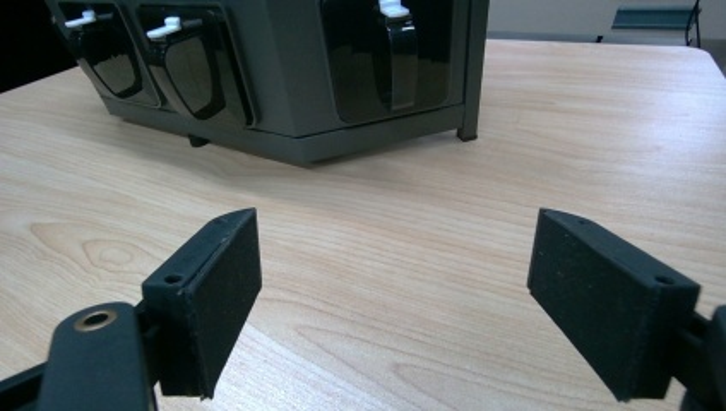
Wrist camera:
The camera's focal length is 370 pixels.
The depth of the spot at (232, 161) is 249 millimetres.
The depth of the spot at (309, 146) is 213 millimetres.
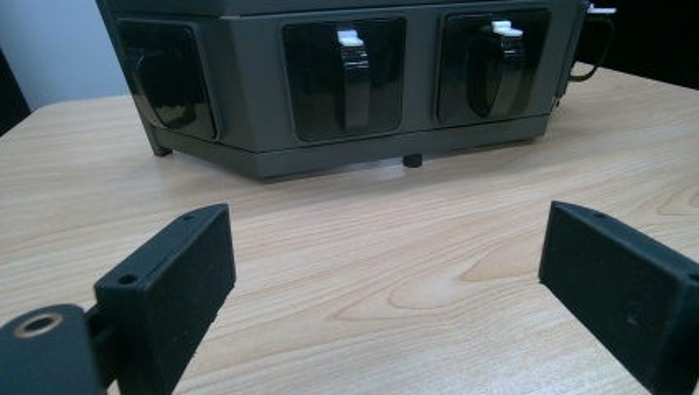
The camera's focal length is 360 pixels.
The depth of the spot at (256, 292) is 168 millimetres.
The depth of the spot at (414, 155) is 264 millimetres.
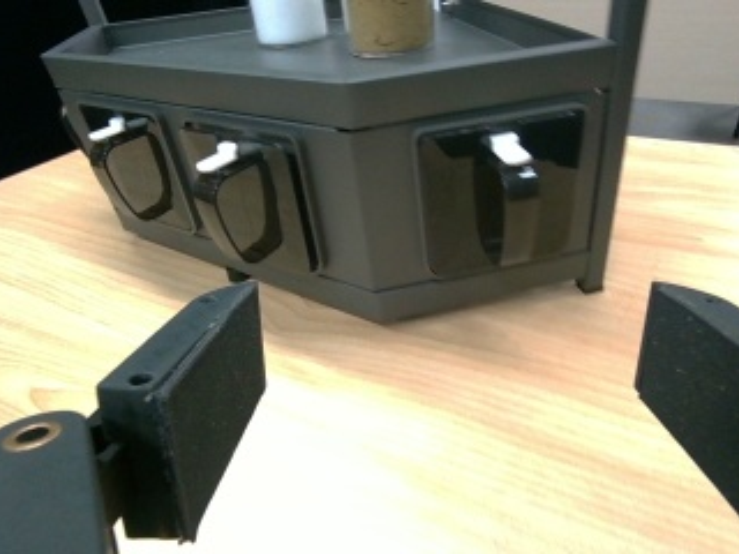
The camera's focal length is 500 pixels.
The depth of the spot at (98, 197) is 420 millimetres.
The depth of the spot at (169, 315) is 272 millimetres.
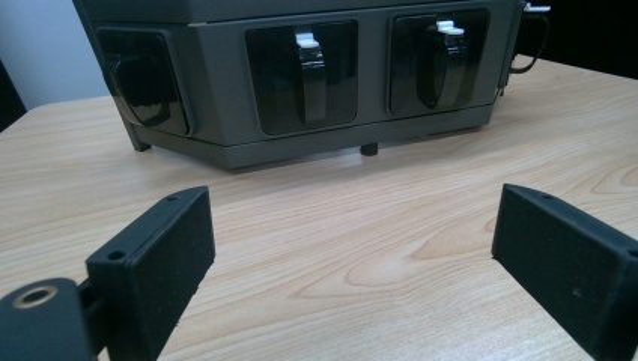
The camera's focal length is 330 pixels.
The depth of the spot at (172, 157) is 285 millimetres.
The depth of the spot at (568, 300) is 72 millimetres.
